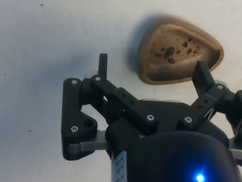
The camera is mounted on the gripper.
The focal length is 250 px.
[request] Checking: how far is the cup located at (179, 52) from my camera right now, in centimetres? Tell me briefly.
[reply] Maybe 28.4 cm.
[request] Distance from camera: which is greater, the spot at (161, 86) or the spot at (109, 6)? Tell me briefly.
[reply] The spot at (161, 86), by depth.
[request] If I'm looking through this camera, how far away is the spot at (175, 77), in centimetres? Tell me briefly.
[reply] Close to 30.2 cm.
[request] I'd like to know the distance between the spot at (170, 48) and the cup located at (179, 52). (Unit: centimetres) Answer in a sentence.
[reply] I get 1.2 cm.
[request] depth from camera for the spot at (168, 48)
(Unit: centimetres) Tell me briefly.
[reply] Maybe 27.8 cm.
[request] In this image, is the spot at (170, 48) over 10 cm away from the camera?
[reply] yes
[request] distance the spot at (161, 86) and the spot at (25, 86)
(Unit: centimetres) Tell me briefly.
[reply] 16.3 cm
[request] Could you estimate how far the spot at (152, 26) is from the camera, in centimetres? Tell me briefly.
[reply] 26.8 cm.
